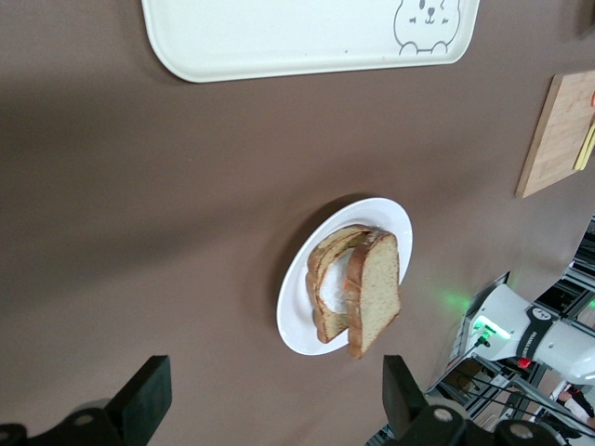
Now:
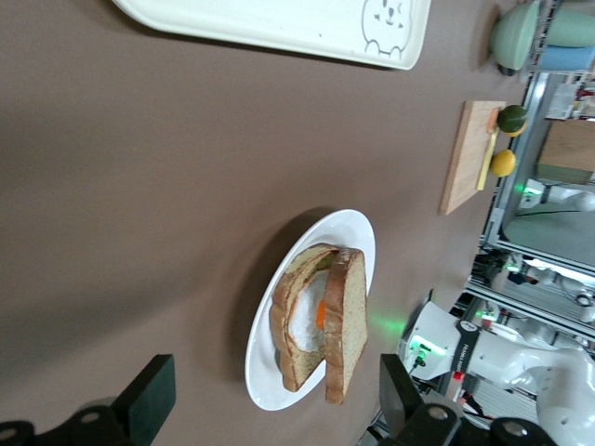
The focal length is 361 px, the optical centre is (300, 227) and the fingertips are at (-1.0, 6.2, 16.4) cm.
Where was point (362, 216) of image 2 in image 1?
[393, 203]
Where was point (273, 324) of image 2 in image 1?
[308, 287]
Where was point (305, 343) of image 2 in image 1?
[334, 306]
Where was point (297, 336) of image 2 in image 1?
[326, 300]
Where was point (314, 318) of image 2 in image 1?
[342, 286]
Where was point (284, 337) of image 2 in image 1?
[315, 299]
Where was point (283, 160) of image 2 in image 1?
[314, 157]
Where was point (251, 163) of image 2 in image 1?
[283, 162]
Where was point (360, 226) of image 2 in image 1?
[392, 211]
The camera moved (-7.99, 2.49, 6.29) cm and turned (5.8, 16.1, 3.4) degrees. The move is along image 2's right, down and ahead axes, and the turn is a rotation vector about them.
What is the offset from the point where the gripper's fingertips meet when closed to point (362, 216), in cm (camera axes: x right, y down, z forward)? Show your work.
Match in image 1: (393, 203)
Lens distortion: small
With the camera's turn undone = (393, 203) rotated by (-5.8, -16.1, -3.4) degrees = (289, 238)
Parallax in x = 289 - 362 = -73 px
Pixels from centre = 289 - 300 = -11 px
Depth = (focal length × move right - pixels from centre × move ahead) / parallax = (361 × (-7.99) - (-11) × 6.29) / (-73) = (-2884.39 - (-69.19)) / (-73) = -2815.2 / (-73) = 38.6 cm
Right of the camera = (x - centre x) × depth / focal length = (362 - 300) × 38.6 / 361 = 6.6 cm
Down from the camera = (y - centre y) × depth / focal length = (216 - 227) × 38.6 / 361 = -1.2 cm
From the fingertips = (right, down, depth) - fingertips = (6.6, -1.2, 38.6) - (-1.0, 6.2, 16.4) = (7.6, -7.4, 22.2) cm
Would closing now pinch that exact spot? no
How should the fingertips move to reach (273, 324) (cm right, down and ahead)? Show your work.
Match in image 1: (308, 287)
Lens distortion: small
With the camera's turn undone = (308, 287) rotated by (-5.8, -16.1, -3.4) degrees = (208, 331)
Parallax in x = 208 - 273 = -65 px
Pixels from centre = 208 - 300 = -92 px
Depth = (focal length × move right - pixels from centre × move ahead) / parallax = (361 × (-7.99) - (-92) × 6.29) / (-65) = (-2884.39 - (-578.68)) / (-65) = -2305.71 / (-65) = 35.5 cm
Right of the camera = (x - centre x) × depth / focal length = (273 - 300) × 35.5 / 361 = -2.7 cm
Down from the camera = (y - centre y) × depth / focal length = (324 - 227) × 35.5 / 361 = 9.5 cm
From the fingertips = (right, down, depth) - fingertips = (-2.7, 9.5, 35.5) - (-1.0, 6.2, 16.4) = (-1.7, 3.3, 19.1) cm
Would closing now pinch that exact spot? no
